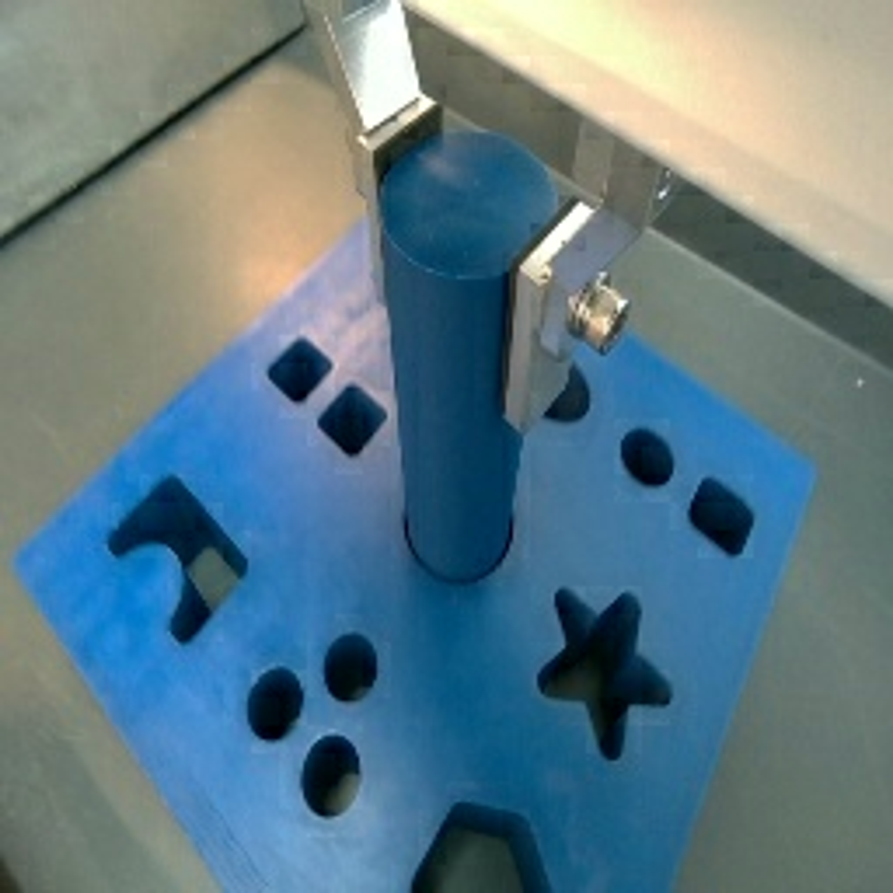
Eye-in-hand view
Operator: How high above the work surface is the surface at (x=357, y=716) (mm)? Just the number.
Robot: 51
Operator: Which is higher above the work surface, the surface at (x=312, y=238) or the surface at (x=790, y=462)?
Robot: surface at (x=790, y=462)
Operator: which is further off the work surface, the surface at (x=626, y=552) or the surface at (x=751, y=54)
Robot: surface at (x=751, y=54)
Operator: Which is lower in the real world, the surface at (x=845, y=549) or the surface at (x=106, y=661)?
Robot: surface at (x=845, y=549)
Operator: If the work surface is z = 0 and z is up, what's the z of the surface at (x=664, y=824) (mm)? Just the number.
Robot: 49
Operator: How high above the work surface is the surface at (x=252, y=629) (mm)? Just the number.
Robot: 51
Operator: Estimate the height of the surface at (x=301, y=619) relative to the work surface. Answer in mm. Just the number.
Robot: 51
